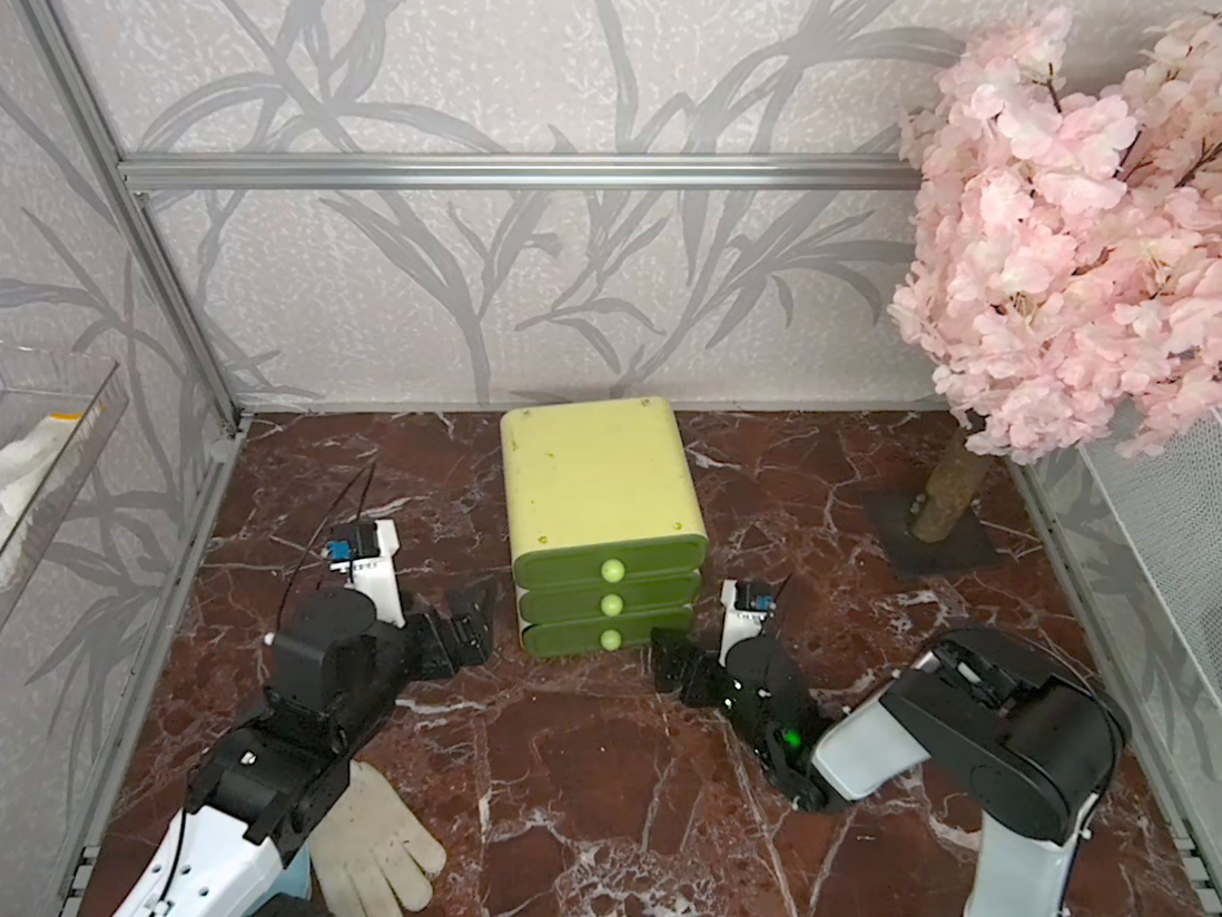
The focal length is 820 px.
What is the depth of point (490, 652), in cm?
69.0
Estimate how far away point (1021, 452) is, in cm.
86.8
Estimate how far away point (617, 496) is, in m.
0.850
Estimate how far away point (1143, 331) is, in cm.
64.1
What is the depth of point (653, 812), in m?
0.857
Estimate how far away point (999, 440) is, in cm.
82.2
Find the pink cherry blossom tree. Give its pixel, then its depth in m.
(1111, 247), 0.680 m
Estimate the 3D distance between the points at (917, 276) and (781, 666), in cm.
37.1
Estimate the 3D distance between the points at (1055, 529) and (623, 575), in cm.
70.6
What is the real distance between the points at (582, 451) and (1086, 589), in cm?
72.3
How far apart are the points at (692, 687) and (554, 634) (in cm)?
17.0
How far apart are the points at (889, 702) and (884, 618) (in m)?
0.483
